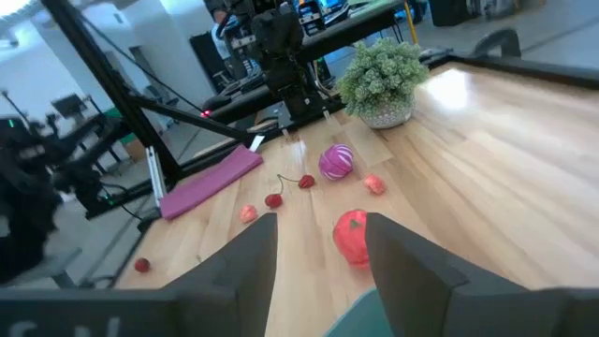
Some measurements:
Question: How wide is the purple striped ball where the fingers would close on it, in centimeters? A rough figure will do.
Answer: 5 cm

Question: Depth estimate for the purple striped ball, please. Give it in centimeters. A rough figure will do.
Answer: 44 cm

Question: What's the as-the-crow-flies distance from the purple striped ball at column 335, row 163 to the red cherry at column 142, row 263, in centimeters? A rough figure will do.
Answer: 33 cm

